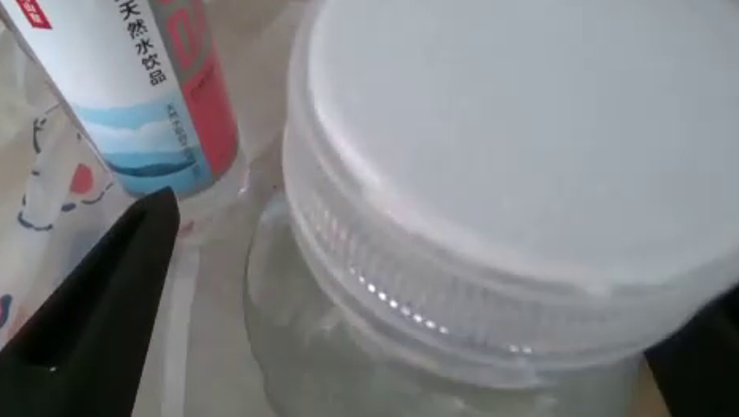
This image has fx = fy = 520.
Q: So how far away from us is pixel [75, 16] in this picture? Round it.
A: 0.13m
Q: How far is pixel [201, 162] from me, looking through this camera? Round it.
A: 0.20m
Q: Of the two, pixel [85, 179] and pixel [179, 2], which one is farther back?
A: Pixel [85, 179]
